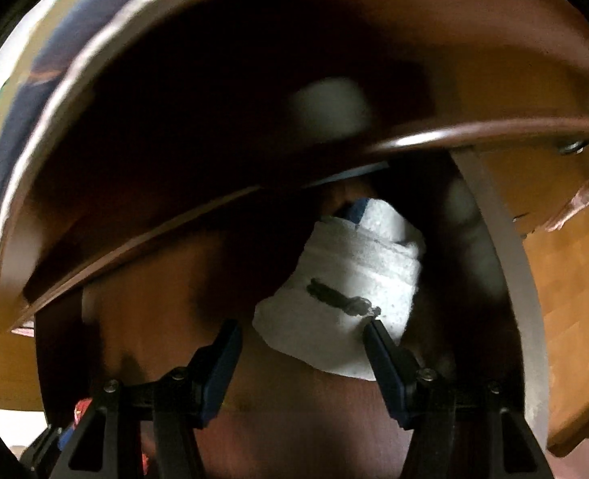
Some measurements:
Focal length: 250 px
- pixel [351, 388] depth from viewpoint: 0.133 metres
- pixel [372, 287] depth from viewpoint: 0.117 metres
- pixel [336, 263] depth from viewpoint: 0.121 metres
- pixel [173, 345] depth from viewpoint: 0.182 metres
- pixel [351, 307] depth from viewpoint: 0.115 metres
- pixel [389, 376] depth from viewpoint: 0.074 metres
